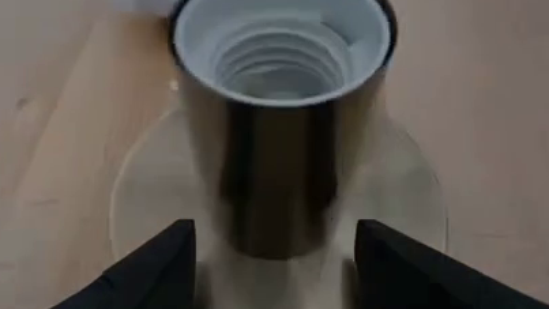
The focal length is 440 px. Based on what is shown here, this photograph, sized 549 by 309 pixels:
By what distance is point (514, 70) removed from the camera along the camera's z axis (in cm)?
19.9

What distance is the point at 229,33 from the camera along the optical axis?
0.09 metres

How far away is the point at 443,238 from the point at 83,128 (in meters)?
0.14

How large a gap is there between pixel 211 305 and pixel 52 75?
0.14 m

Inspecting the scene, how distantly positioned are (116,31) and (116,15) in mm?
14

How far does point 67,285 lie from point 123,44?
0.12 meters

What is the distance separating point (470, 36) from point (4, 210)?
8.33 inches

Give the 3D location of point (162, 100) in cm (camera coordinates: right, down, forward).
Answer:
(-4.8, -2.3, 18.5)

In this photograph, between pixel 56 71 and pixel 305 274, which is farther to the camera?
pixel 56 71

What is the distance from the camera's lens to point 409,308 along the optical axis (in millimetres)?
82

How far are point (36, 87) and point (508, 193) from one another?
0.643 feet

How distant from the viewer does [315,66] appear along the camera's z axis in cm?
9.7

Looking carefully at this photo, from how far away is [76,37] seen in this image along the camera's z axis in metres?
0.21

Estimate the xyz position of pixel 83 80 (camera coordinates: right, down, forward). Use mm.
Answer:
(-86, -33, 192)

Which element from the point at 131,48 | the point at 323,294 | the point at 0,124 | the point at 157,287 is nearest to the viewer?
the point at 157,287

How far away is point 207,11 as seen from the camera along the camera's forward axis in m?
0.09

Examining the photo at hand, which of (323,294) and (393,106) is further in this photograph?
(393,106)

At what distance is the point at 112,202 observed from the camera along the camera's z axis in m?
0.15

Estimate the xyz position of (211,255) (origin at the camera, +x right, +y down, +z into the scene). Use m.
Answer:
(-0.019, 0.030, 0.128)

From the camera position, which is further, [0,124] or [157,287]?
[0,124]

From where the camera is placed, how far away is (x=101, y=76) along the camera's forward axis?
0.19 m

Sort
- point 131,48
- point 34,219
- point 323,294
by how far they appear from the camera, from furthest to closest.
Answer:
point 131,48 > point 34,219 > point 323,294

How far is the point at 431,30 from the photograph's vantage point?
0.702ft
